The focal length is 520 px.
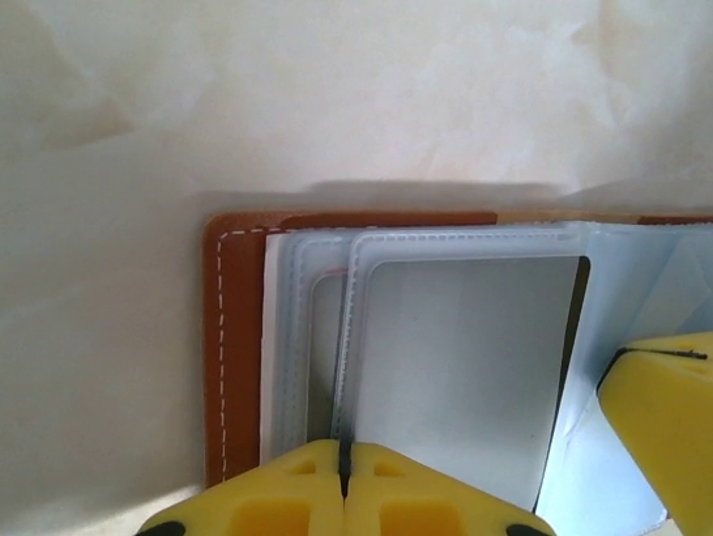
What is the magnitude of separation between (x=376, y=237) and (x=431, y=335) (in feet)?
0.083

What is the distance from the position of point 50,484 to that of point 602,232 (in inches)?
4.53

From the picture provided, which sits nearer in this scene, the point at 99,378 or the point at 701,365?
the point at 99,378

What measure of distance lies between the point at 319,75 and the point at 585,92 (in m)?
0.062

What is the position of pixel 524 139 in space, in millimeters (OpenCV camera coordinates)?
(34, -26, 107)

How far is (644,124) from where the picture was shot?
0.403 feet

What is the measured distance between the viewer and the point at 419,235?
92 millimetres

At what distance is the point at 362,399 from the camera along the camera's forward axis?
0.320ft

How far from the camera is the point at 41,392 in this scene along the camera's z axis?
0.076 meters

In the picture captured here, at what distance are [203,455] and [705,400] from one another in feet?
0.314

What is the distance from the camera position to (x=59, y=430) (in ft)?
0.259

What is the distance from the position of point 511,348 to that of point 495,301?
0.013m

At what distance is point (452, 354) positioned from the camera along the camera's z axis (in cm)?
10.5

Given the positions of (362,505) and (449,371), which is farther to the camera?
(449,371)

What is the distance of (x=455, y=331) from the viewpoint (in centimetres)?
10.3

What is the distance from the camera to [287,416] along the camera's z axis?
9.2 centimetres

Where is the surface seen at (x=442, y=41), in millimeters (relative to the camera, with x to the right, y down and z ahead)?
(15, -40, 92)

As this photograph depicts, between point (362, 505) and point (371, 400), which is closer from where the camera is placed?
point (362, 505)

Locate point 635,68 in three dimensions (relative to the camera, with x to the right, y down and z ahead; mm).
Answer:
(62, -44, 116)

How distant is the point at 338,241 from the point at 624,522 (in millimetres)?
138

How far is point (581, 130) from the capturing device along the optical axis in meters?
0.114
